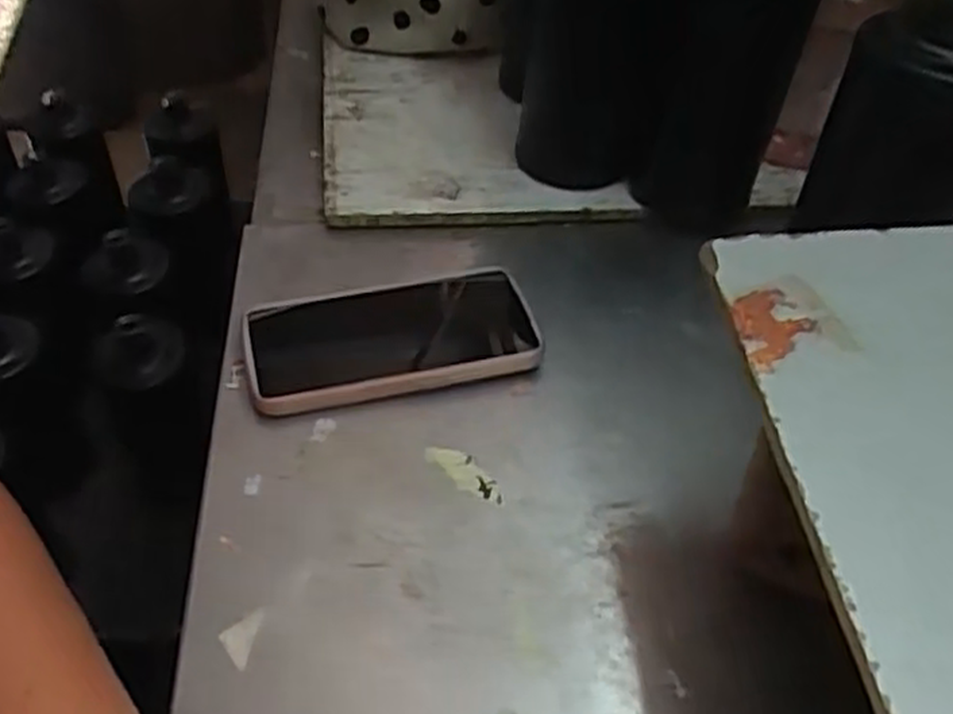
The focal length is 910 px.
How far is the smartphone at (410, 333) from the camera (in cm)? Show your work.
Opposite edges: (244, 365), (533, 317)
Physical span parallel to the image plane ≈ 16.6 cm
Span in pixels = √((533 - 244)² + (365 - 317)²) = 293 px
Distance = focal length × physical span / span in pixels = 910 × 16.6 / 293 = 51.6 cm
